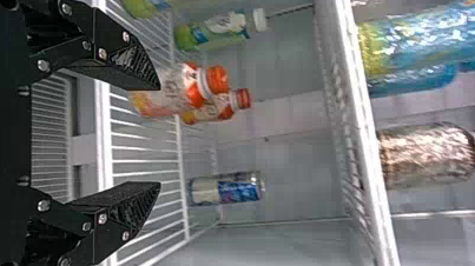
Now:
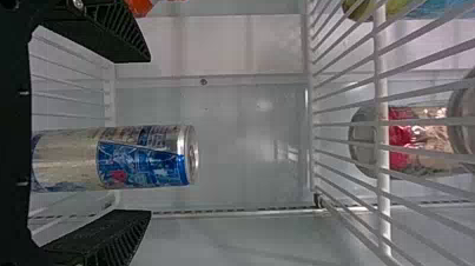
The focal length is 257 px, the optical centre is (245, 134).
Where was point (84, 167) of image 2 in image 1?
[213, 193]
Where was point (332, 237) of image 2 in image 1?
[349, 231]
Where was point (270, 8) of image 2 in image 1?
[302, 90]
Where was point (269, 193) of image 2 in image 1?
[315, 209]
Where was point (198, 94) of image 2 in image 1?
[263, 148]
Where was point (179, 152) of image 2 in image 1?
[253, 183]
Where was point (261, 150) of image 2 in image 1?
[306, 180]
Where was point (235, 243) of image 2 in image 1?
[289, 234]
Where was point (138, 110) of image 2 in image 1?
[230, 161]
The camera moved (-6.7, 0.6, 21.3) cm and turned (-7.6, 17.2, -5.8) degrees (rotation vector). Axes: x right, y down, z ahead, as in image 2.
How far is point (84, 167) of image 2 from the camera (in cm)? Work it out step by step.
Match in image 1: (213, 193)
Lens distortion: small
Without the rotation = (213, 193) rotated by (7.6, -17.2, 5.8) degrees = (126, 154)
Disparity in x = 126 − 84 = 42 px
Pixels from centre = 126 − 245 = -119 px
Depth = (focal length × move right − pixels from centre × move ahead) / disparity = (257 × (-6.7) − (-119) × 21.3) / 42 = (-1721.9 − (-2534.7)) / 42 = 812.8 / 42 = 19.4 cm
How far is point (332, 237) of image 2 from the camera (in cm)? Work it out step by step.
Match in image 1: (349, 231)
Lens distortion: small
Without the rotation = (349, 231) rotated by (7.6, -17.2, 5.8) degrees = (257, 194)
Disparity in x = 257 − 332 = -75 px
Pixels from centre = 257 − 245 = 12 px
Depth = (focal length × move right − pixels from centre × move ahead) / disparity = (257 × (-6.7) − 12 × 21.3) / (-75) = (-1721.9 − 255.6) / (-75) = -1977.5 / (-75) = 26.4 cm
